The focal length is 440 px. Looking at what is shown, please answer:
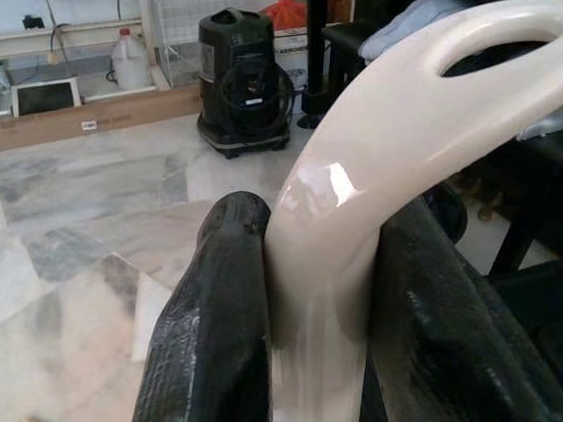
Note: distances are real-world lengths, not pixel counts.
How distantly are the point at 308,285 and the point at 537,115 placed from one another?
4.6 centimetres

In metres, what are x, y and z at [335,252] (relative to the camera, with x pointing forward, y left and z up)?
(0.066, -0.008, -0.006)

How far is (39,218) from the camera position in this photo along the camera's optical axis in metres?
1.236

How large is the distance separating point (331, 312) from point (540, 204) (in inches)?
33.15

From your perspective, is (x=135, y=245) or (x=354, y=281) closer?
(x=354, y=281)

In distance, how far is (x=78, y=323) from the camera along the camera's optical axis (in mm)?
950

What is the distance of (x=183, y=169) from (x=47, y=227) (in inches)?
17.56

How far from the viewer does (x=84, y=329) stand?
0.937 metres

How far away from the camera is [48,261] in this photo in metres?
1.100

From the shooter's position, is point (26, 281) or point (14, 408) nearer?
point (14, 408)

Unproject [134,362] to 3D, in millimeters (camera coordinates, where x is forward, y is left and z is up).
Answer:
(878, 303, -311)

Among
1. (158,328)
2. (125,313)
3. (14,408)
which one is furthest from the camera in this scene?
(125,313)

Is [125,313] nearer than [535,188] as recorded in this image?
No

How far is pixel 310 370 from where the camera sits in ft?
0.283

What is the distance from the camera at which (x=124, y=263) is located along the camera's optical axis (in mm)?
1099

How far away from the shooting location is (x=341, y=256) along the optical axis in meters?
0.067

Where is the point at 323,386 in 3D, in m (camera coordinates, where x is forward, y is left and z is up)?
(0.090, -0.009, -0.036)

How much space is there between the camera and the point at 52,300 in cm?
99.8

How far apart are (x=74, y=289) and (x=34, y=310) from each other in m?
0.096

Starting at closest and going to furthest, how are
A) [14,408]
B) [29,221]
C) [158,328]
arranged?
1. [158,328]
2. [14,408]
3. [29,221]

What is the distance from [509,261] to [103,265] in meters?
0.931

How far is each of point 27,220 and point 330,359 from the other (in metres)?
1.362

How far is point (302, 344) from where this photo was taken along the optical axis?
8.2 centimetres
